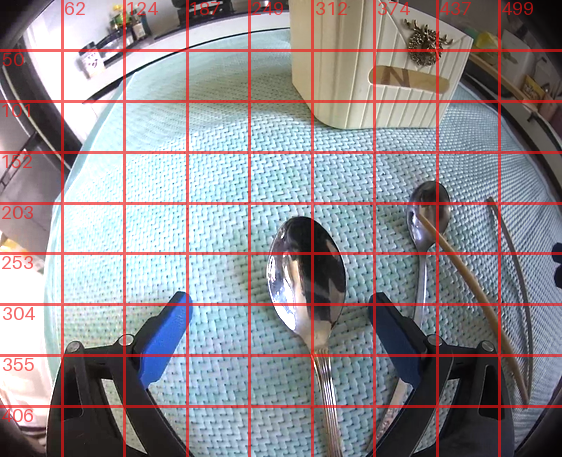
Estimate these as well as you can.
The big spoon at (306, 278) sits 4 inches from the camera.
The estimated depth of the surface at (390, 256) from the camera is 5 inches.
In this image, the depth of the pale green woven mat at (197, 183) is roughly 6 inches.
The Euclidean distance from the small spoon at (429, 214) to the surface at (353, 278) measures 3 inches.
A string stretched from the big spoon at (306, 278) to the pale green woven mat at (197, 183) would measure 4 inches.
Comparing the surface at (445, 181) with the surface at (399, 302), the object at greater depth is the surface at (445, 181).
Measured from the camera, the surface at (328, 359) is 4 inches away.
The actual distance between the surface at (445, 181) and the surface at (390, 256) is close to 4 inches.
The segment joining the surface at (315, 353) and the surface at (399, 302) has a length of 2 inches.
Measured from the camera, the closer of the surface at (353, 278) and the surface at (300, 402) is the surface at (300, 402).
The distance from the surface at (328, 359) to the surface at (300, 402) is 1 inch.
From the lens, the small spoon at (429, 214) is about 5 inches away.
